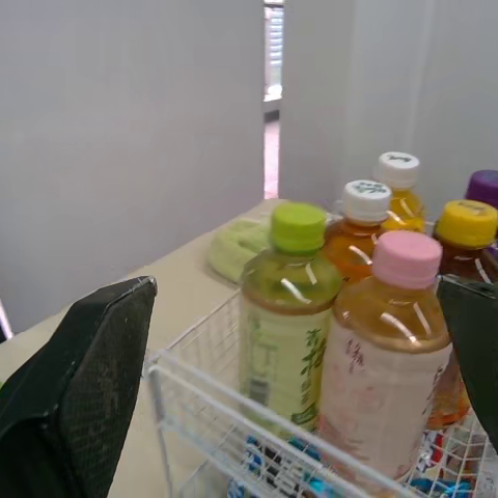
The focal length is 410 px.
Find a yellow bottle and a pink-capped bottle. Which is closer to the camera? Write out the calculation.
Yellow bottle: at (397, 170), depth ≈ 30.1 cm
Pink-capped bottle: at (388, 350), depth ≈ 20.2 cm
Compare the depths: 20.2 < 30.1
Closer to the camera: pink-capped bottle
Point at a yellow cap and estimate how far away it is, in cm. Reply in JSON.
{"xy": [466, 223], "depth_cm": 23.2}
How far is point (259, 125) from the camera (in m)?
1.01
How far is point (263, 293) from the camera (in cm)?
23.5
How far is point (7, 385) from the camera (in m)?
0.06
